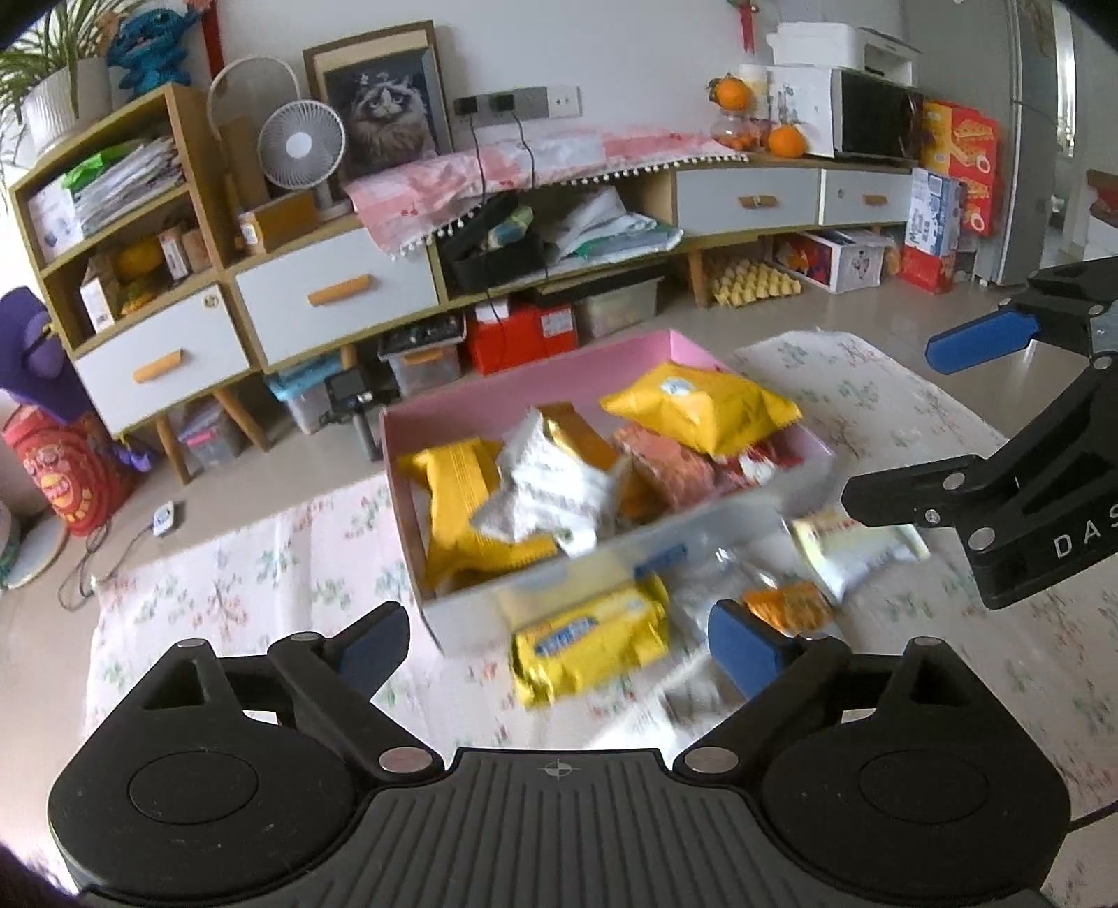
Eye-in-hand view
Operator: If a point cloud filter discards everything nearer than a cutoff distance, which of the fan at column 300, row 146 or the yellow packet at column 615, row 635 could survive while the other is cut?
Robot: the fan
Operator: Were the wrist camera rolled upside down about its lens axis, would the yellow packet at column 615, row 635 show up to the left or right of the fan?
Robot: left
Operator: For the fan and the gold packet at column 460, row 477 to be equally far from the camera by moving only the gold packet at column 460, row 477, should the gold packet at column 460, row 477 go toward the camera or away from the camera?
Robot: away from the camera
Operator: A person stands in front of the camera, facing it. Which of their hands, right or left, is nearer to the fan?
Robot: right
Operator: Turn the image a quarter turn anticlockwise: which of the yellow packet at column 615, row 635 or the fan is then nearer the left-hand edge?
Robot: the fan
